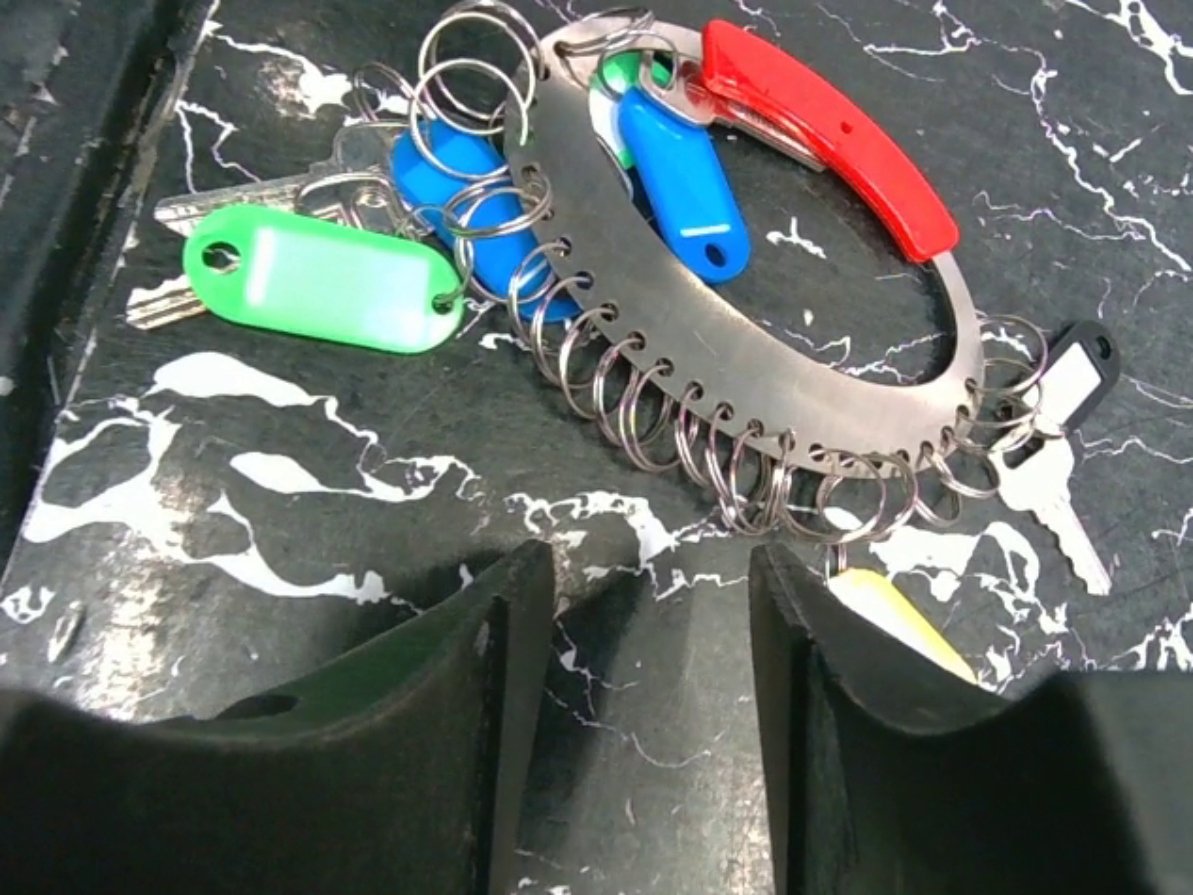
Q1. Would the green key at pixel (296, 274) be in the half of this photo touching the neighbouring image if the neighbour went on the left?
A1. yes

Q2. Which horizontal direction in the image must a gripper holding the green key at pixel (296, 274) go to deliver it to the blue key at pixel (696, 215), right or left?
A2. right

